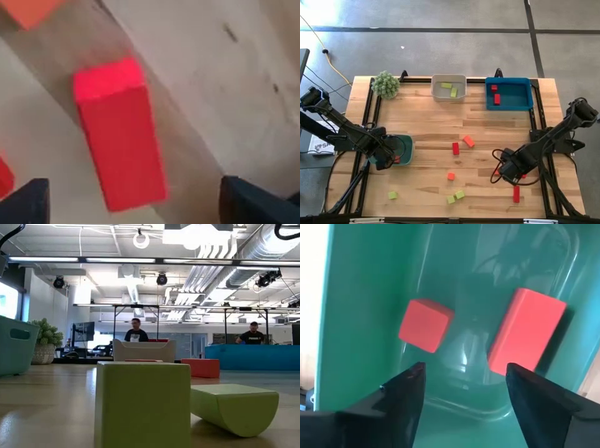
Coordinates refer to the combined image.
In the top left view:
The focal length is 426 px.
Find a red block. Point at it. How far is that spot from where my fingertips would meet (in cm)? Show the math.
Where the fingertips would meet: at (142, 193), depth ~ 10.9 cm
Red block: at (120, 136), depth ~ 17.8 cm
Forward = object depth - fingertip depth = 17.8 - 10.9 = 6.9 cm
Right of the fingertips ~ -0.3 cm
Down from the fingertips ~ -1.2 cm
Straight-line distance = sqrt(forward**2 + right**2 + down**2) = sqrt(6.9**2 + (-0.3)**2 + (-1.2)**2) = 7.0 cm
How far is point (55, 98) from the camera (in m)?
0.202
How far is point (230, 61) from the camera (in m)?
0.201
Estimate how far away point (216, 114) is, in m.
0.215
